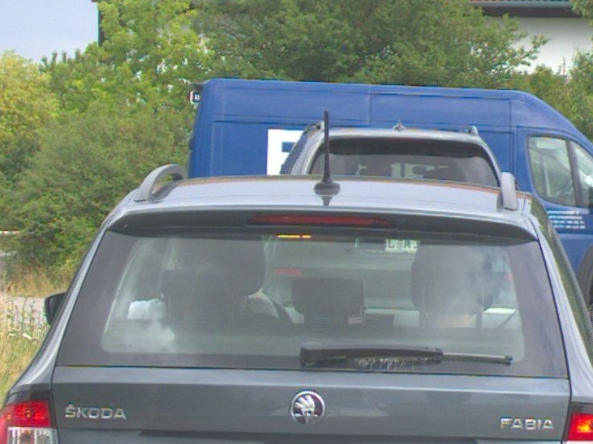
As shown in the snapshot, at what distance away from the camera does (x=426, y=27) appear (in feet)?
173

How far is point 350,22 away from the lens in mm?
51974

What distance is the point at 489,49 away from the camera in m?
52.6

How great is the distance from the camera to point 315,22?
170ft

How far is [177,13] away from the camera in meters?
57.5
